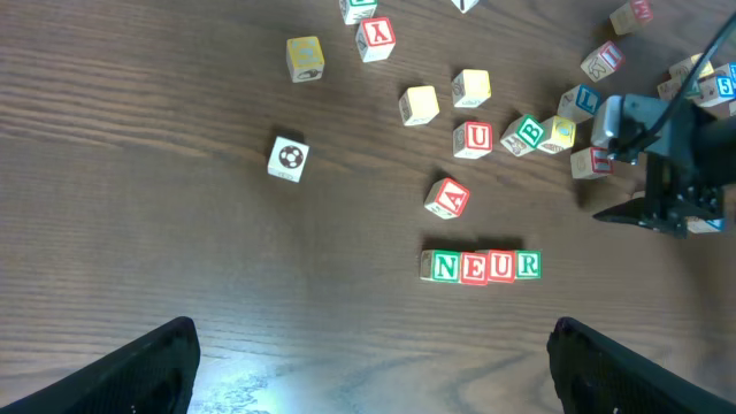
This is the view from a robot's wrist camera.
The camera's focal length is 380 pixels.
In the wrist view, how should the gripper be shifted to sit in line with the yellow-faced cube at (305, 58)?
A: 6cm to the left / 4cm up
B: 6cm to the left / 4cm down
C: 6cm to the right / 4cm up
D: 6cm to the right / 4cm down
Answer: A
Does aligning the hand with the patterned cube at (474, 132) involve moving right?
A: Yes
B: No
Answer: A
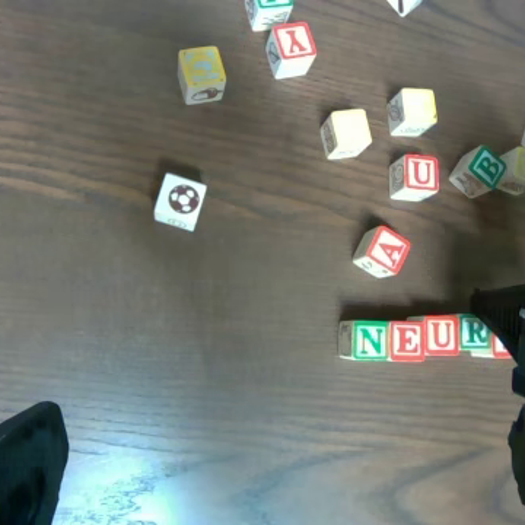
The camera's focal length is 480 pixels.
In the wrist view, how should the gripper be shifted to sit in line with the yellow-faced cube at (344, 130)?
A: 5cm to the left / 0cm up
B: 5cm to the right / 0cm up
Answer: B
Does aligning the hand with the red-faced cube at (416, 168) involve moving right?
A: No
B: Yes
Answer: B
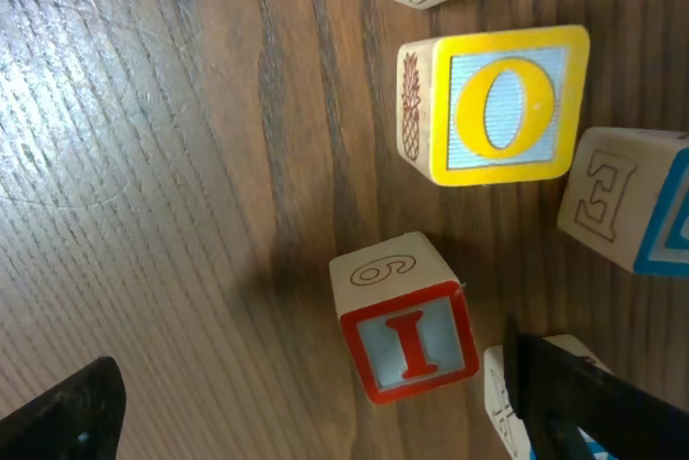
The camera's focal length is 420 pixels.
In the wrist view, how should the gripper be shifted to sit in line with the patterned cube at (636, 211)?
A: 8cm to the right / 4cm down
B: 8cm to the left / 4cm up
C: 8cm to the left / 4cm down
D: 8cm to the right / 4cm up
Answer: D
